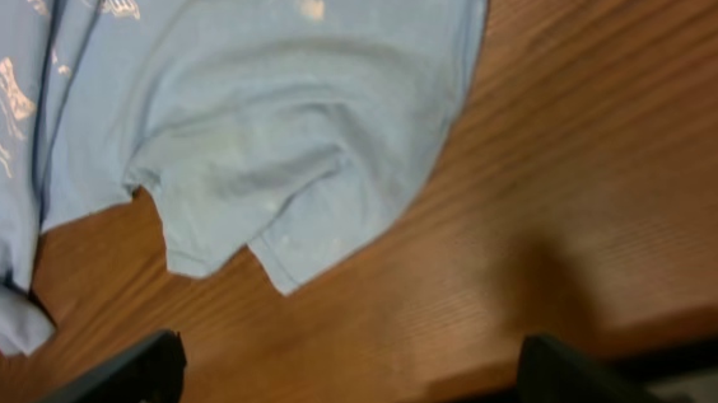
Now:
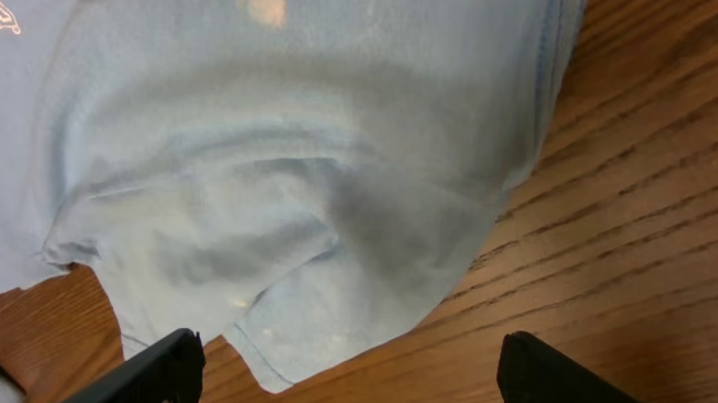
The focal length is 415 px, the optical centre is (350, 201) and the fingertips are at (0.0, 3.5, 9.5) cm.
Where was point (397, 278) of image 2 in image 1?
[382, 188]
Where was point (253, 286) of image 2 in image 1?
[284, 191]
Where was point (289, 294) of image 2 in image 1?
[305, 206]
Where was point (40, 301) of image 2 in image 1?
[94, 232]
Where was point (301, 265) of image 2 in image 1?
[317, 178]
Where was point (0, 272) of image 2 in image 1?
[70, 203]
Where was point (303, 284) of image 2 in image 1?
[316, 196]
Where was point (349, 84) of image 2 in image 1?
[358, 56]
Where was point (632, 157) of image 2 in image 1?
[517, 102]
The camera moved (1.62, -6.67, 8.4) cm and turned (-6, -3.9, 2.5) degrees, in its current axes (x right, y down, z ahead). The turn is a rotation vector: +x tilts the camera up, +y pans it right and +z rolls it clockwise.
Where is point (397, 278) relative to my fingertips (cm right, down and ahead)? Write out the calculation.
Match in image 1: (382, 188)
Lens distortion: small
With the camera's turn undone = (382, 188) rotated by (6, 3.9, -2.5) degrees = (409, 142)
Parallax in y = 142 - 278 = -136 px
Pixels from centre = 142 - 201 = -59 px
Depth = (focal length × move down - pixels from centre × move ahead) / parallax = (415 × (-6.67) - (-59) × 8.4) / (-136) = (-2768.05 - (-495.6)) / (-136) = -2272.45 / (-136) = 16.7 cm
Right of the camera = (x - centre x) × depth / focal length = (397 - 350) × 16.7 / 415 = 1.9 cm
Down from the camera = (y - centre y) × depth / focal length = (278 - 201) × 16.7 / 415 = 3.1 cm
From the fingertips = (right, down, depth) - fingertips = (1.9, 3.1, 16.7) - (0.0, 3.5, 9.5) = (1.9, -0.4, 7.2) cm
Between the fingers? no
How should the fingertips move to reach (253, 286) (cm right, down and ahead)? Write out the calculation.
Match in image 1: (284, 191)
Lens distortion: small
With the camera's turn undone = (284, 191) rotated by (6, 3.9, -2.5) degrees = (311, 150)
Parallax in y = 150 - 286 = -136 px
Pixels from centre = 150 - 201 = -51 px
Depth = (focal length × move down - pixels from centre × move ahead) / parallax = (415 × (-6.67) - (-51) × 8.4) / (-136) = (-2768.05 - (-428.4)) / (-136) = -2339.65 / (-136) = 17.2 cm
Right of the camera = (x - centre x) × depth / focal length = (253 - 350) × 17.2 / 415 = -4.0 cm
Down from the camera = (y - centre y) × depth / focal length = (286 - 201) × 17.2 / 415 = 3.5 cm
From the fingertips = (right, down, depth) - fingertips = (-4.0, 3.5, 17.2) - (0.0, 3.5, 9.5) = (-4.0, 0.0, 7.7) cm
Between the fingers? no
